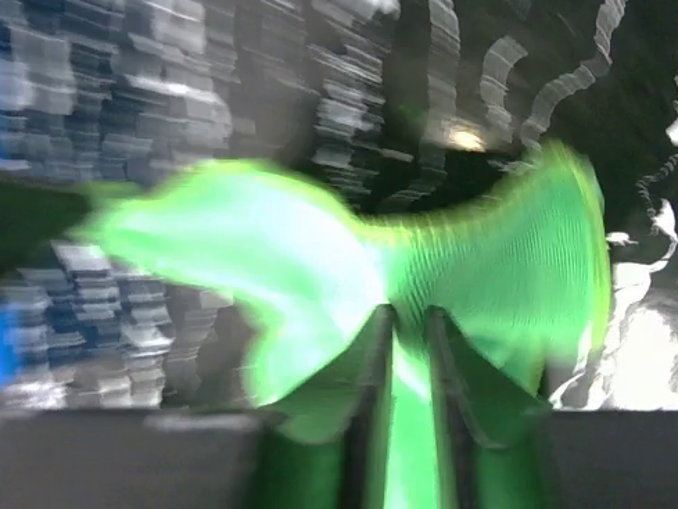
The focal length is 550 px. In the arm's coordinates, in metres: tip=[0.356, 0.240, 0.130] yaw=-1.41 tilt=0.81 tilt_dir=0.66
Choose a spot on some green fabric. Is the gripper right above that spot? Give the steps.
Green fabric: at (513, 262)
Spot straight below the gripper: (449, 294)
Error right in the picture ~ 0.014 m
Error up in the picture ~ 0.008 m
Picture right, in the arm's axes = (cos(yaw), sin(yaw)) = (cos(-1.41), sin(-1.41)) = (0.160, -0.987)
Picture up, in the arm's axes = (-sin(yaw), cos(yaw)) = (0.987, 0.160)
Move = error right * picture right + error up * picture up = 0.014 * (0.160, -0.987) + 0.008 * (0.987, 0.160) = (0.010, -0.013) m
Target = tip + move = (0.356, 0.240) + (0.010, -0.013) = (0.366, 0.227) m
Length of the move = sqrt(0.010**2 + (-0.013)**2) = 0.016 m
Lined up (within 0.02 m)? 0.016 < 0.02, so yes
